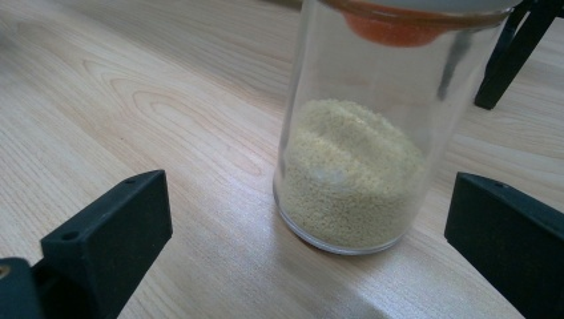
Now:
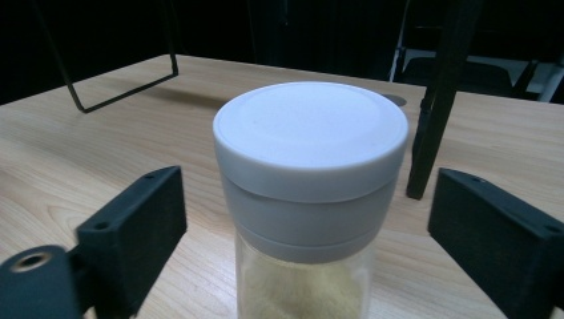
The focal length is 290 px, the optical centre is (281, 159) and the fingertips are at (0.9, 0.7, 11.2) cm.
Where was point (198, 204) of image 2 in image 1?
[237, 78]
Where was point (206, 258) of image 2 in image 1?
[242, 125]
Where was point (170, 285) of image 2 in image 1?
[202, 141]
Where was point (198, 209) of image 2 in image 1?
[237, 82]
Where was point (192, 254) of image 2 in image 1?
[227, 119]
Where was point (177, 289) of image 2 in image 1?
[208, 145]
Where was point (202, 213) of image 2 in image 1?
[241, 86]
